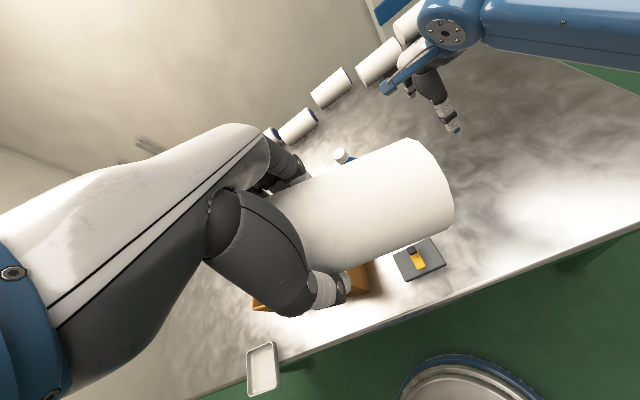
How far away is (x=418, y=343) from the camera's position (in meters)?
1.184

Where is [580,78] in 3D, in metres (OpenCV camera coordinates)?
(0.591, -0.275, 0.523)

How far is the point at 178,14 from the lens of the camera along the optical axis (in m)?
1.407

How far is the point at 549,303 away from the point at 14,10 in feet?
9.890

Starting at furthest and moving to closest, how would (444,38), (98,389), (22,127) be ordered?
(22,127) > (98,389) > (444,38)

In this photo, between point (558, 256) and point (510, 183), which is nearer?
point (558, 256)

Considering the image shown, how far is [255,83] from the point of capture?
1.812 metres

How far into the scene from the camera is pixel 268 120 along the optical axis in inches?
81.64

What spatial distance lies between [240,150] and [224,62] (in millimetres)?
1915

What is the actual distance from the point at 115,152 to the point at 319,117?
1965mm

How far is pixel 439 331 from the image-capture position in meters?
1.156

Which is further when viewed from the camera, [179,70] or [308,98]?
[308,98]

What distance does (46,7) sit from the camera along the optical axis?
1.259 metres

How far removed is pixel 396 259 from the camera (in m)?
0.565

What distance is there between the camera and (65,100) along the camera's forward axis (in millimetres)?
1597

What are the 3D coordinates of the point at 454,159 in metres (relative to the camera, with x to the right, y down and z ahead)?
(0.354, -0.107, 0.607)

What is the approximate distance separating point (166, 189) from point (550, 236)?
615mm

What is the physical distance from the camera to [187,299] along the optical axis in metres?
1.009

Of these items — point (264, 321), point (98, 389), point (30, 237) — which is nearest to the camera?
point (30, 237)

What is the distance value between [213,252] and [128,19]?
6.574 ft

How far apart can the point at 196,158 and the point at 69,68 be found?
7.310ft

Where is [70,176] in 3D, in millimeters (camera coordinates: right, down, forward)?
(-2142, -202, 1980)
